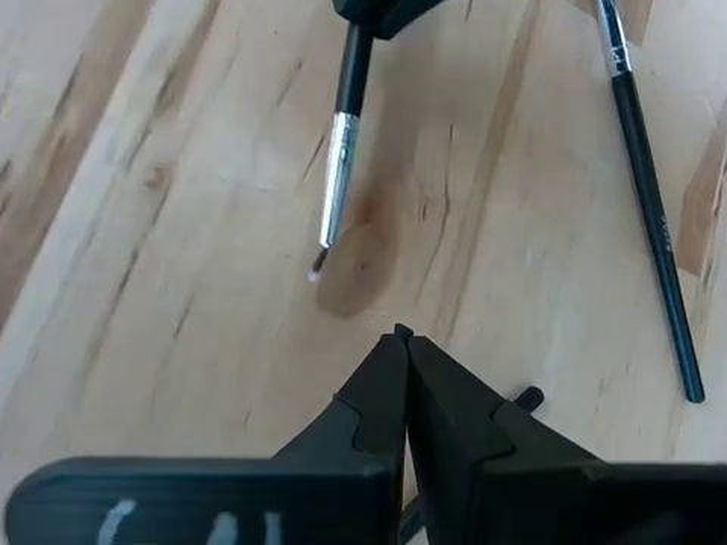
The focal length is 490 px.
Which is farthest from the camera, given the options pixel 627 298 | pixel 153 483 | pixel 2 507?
pixel 627 298

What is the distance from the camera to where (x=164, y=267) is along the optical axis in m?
0.107

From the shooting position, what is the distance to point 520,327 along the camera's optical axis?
13.5cm

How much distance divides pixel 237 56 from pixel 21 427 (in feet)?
0.301

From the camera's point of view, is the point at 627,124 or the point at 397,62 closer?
the point at 397,62

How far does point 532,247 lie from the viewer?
0.138 meters

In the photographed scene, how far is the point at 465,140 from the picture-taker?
0.133 m

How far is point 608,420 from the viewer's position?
0.465 feet

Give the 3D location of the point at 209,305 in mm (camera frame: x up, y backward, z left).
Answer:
(-7, -109, 34)

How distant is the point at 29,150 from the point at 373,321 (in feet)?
0.272

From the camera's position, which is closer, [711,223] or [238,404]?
[238,404]

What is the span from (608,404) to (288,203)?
10.8 cm

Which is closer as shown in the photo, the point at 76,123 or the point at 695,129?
the point at 76,123

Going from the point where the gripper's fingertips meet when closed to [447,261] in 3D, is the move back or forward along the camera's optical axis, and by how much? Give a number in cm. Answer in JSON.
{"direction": "forward", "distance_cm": 1.9}

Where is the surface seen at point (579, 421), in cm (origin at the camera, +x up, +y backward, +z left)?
(-4.3, -13.9, -6.2)

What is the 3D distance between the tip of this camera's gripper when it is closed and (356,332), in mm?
17

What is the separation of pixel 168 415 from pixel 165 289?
0.089ft

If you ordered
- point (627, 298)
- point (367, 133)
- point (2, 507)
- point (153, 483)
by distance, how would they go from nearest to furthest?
point (153, 483) < point (2, 507) < point (367, 133) < point (627, 298)

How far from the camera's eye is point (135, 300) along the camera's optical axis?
0.105m

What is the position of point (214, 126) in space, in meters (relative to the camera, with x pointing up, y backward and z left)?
(0.033, -0.113, 0.034)

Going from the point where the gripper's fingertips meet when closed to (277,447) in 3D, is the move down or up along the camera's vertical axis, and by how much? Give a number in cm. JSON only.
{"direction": "down", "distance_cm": 2.0}

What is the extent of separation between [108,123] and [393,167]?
66 mm

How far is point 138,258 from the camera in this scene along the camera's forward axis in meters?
0.105

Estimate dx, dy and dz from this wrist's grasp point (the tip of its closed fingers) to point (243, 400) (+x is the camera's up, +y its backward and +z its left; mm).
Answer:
(-9, -1, 38)

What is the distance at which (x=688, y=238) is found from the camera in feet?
0.515

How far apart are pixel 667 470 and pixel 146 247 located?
0.101m

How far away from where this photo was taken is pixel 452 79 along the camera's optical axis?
133 mm
